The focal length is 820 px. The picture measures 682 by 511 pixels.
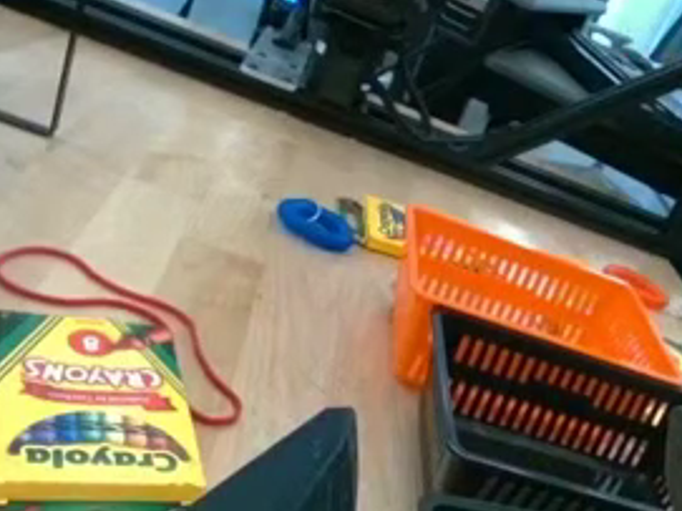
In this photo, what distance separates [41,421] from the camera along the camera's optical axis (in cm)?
30.1

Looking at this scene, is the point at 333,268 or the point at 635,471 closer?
the point at 635,471

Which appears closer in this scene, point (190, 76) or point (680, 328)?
point (680, 328)

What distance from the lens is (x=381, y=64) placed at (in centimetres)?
74.1

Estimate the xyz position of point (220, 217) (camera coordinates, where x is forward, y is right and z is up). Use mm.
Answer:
(514, -72, 23)

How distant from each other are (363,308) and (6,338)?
0.667 feet

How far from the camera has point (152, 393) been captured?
1.104 feet

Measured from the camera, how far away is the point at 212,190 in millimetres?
544

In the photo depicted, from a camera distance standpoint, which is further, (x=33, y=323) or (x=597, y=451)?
(x=597, y=451)

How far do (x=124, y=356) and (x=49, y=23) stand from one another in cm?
45.0

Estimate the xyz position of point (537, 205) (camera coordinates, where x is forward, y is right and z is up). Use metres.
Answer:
(0.766, 0.189, 0.048)

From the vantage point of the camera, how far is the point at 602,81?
3.378 feet

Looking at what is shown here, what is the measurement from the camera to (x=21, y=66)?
0.605m

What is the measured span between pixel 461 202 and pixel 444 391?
39.2 centimetres

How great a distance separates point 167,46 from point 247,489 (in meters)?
0.687

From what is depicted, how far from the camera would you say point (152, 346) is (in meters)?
0.363

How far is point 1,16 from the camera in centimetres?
68.2

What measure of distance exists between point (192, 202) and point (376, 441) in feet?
0.704

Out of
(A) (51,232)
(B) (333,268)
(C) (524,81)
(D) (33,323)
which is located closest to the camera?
(D) (33,323)

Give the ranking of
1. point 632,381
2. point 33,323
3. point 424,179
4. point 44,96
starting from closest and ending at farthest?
point 33,323, point 632,381, point 44,96, point 424,179

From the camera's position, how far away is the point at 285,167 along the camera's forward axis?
0.624 m

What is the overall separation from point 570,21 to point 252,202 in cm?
81.4

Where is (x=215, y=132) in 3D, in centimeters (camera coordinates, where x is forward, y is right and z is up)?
(63.1, -9.2, 9.2)
